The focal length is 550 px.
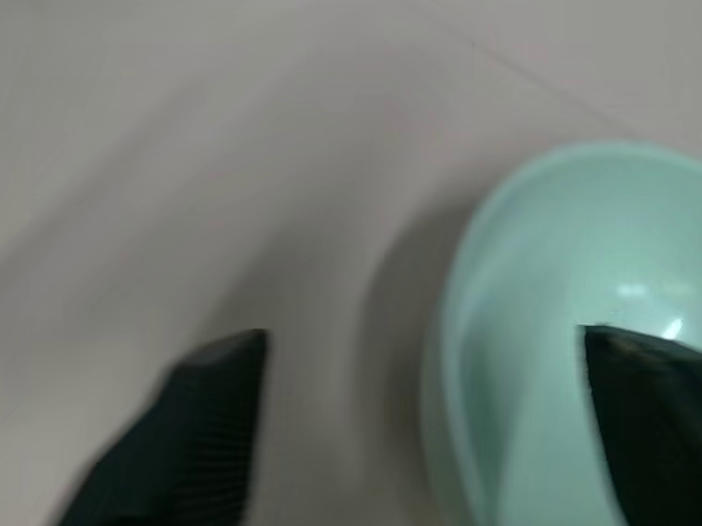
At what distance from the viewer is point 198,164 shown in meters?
0.170

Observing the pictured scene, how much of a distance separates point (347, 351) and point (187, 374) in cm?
7.7

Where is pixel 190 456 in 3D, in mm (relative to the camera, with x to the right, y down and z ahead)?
(-19, 23, 66)

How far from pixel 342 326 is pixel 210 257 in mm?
42

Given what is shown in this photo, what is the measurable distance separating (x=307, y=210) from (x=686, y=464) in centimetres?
12.9

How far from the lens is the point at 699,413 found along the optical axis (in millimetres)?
64

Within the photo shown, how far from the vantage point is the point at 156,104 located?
177 millimetres

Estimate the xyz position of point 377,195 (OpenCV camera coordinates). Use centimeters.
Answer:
(0.9, -2.3, 18.4)

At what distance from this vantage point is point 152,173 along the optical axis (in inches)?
6.46

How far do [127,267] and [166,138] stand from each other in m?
0.046

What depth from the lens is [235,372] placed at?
8.3cm

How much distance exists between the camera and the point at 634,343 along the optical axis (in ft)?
0.273

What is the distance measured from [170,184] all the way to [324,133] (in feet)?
0.183

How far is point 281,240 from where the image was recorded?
0.165 metres

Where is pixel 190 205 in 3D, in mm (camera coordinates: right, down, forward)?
(-47, -17, 162)

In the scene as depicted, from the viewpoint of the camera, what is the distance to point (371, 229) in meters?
0.176

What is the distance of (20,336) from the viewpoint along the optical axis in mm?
130

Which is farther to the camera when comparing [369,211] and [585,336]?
[369,211]
